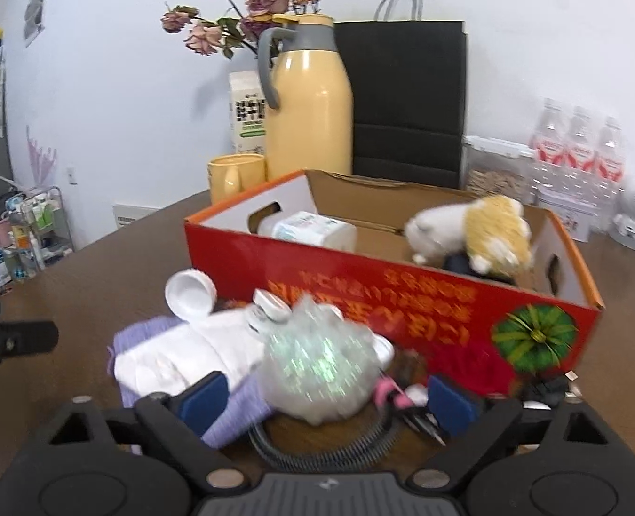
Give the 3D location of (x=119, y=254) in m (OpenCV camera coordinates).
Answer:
(-0.265, -0.010, 0.416)

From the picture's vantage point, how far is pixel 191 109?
2.909 feet

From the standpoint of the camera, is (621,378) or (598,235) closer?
(621,378)

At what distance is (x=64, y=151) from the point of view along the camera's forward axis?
4.267ft

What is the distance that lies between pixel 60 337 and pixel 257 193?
25.5 centimetres

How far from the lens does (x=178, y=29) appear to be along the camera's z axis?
0.598 metres

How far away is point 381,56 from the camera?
532 mm

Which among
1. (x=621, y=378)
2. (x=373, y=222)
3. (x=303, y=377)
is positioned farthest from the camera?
(x=373, y=222)

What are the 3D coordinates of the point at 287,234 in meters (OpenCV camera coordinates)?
(-0.029, -0.022, 0.339)

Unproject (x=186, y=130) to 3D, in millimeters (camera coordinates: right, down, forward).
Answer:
(-379, -375, 923)

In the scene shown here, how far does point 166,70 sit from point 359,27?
64.1cm

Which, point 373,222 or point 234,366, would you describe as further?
point 373,222

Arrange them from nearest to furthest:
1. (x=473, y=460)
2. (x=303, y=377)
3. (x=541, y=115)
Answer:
(x=473, y=460)
(x=303, y=377)
(x=541, y=115)

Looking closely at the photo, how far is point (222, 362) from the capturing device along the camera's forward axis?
0.705ft

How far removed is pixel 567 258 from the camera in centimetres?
24.9

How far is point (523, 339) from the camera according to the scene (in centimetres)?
19.3

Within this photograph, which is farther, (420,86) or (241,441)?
(420,86)

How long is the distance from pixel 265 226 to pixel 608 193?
593 millimetres

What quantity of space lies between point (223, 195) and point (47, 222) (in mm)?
1414

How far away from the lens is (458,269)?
0.296 m

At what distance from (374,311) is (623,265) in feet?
1.485

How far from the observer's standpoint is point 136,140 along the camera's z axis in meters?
1.034

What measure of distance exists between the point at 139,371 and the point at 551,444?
0.227 metres
